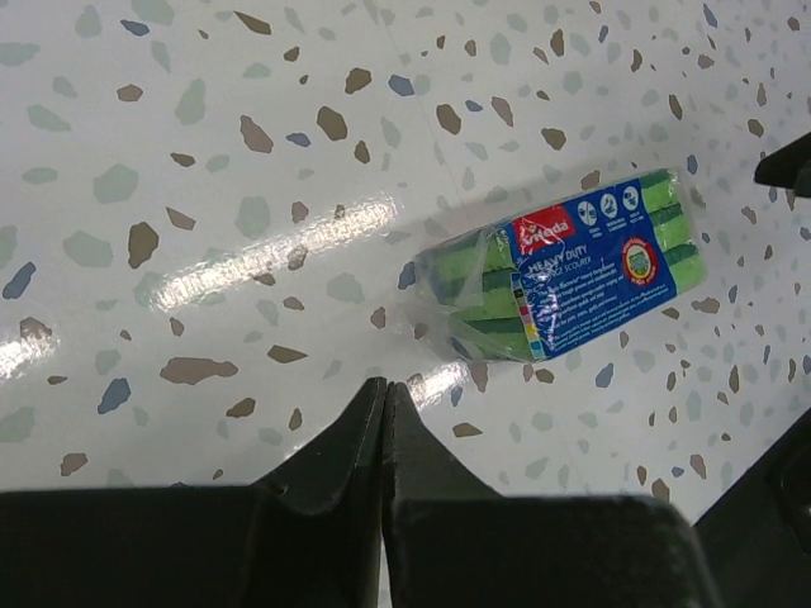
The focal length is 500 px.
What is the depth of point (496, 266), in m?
0.21
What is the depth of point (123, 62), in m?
0.22
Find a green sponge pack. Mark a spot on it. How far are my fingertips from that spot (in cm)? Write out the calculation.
Where the fingertips would meet: at (386, 389), depth: about 14.8 cm
Green sponge pack: at (530, 285), depth: about 20.6 cm
Forward = object depth - fingertip depth = 20.6 - 14.8 = 5.8 cm
Right of the fingertips: about 5.7 cm
Down from the fingertips: about -3.4 cm
Straight-line distance = sqrt(forward^2 + right^2 + down^2) = sqrt(5.8^2 + 5.7^2 + (-3.4)^2) = 8.8 cm
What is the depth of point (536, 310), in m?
0.21
